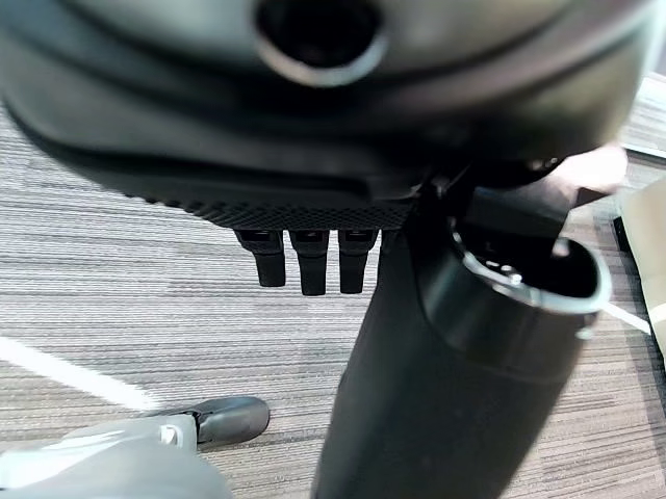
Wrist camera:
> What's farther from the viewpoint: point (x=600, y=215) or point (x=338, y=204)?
Point (x=600, y=215).
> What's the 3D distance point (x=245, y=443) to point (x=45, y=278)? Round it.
Approx. 42 centimetres.
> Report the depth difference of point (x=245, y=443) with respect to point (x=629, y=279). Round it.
Approx. -27 centimetres.
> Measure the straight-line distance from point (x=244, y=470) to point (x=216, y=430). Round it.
Approx. 9 centimetres.
